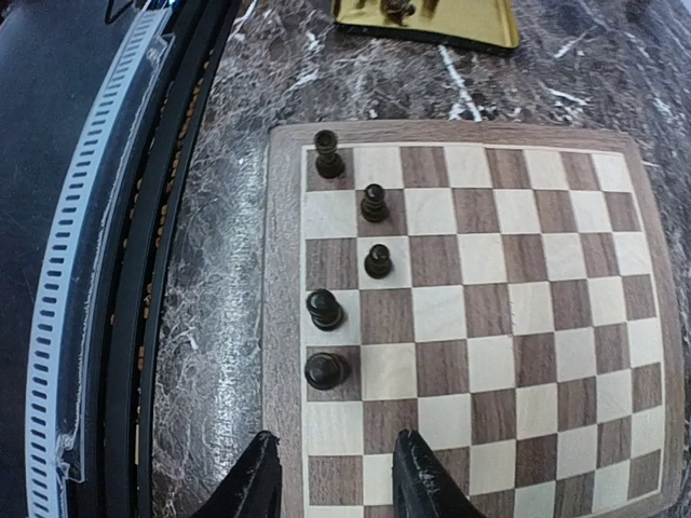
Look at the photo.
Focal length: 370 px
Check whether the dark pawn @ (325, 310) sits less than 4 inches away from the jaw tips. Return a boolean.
true
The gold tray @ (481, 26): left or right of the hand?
Right, no doubt.
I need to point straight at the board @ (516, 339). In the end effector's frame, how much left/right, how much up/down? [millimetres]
Shift 103 millimetres right and 36 millimetres down.
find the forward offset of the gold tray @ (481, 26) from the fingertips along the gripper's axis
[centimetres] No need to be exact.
Still 30 centimetres.
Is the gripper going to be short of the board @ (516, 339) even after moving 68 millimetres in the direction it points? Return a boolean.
true
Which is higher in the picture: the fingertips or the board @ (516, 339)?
The board @ (516, 339) is higher in the picture.
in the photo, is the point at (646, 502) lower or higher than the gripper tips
In the photo, the point at (646, 502) appears lower than the gripper tips.
